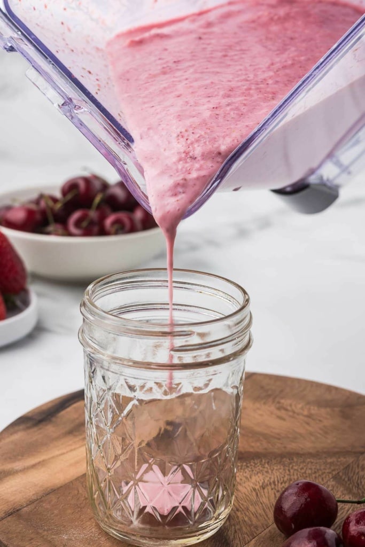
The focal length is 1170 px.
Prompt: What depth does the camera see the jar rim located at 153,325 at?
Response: The jar rim located at 153,325 sits about 45.9 centimetres away.

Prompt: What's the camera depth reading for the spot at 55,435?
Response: Depth: 55.3 centimetres.

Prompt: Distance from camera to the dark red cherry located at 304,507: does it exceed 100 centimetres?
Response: no

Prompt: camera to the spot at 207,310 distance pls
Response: Roughly 51.2 centimetres.

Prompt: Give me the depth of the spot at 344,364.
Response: Estimated at 68.4 centimetres.

